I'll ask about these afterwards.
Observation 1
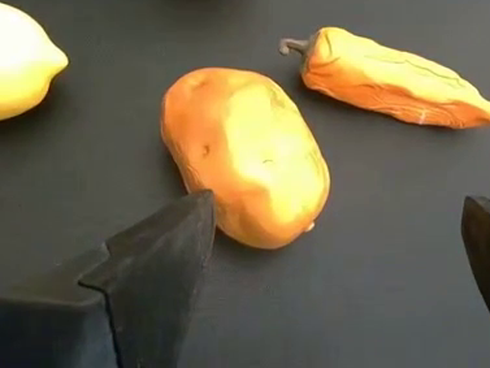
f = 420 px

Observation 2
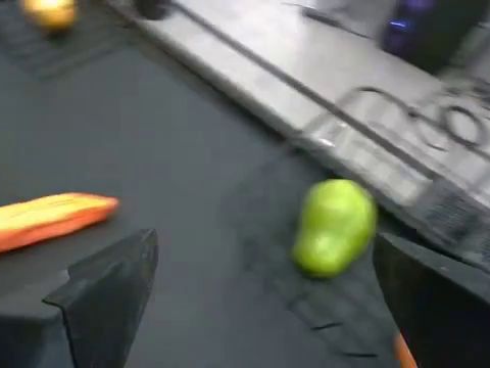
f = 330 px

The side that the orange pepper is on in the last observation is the left.
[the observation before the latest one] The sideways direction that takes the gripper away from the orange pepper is left.
